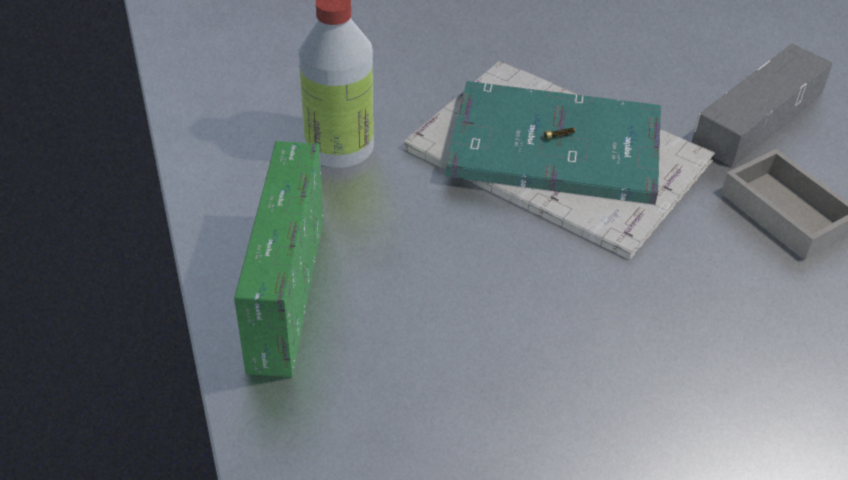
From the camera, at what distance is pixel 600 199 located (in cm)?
95.8

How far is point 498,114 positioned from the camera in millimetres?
1020

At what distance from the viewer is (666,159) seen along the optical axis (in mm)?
999

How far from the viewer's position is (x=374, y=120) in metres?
1.046

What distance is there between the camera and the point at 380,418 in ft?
2.608

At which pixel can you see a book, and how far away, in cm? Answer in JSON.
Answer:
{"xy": [564, 163], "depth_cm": 97.1}

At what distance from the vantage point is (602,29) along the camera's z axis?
1168 millimetres

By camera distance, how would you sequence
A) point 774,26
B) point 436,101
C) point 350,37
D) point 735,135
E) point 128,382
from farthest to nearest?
point 128,382
point 774,26
point 436,101
point 735,135
point 350,37

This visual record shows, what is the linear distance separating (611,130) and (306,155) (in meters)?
0.304

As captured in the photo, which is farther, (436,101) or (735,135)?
(436,101)

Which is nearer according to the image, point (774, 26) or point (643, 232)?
point (643, 232)

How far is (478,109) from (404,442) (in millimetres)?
371

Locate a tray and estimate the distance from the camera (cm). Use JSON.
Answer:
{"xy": [788, 203], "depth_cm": 97.0}

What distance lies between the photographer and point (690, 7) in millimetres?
1203

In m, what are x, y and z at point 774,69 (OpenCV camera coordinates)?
(0.343, -0.167, 1.055)

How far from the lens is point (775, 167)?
0.992 meters

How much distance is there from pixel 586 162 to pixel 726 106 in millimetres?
153

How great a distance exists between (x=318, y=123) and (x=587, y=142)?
247mm

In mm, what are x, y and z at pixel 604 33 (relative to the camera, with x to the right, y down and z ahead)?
(195, -223, 1163)
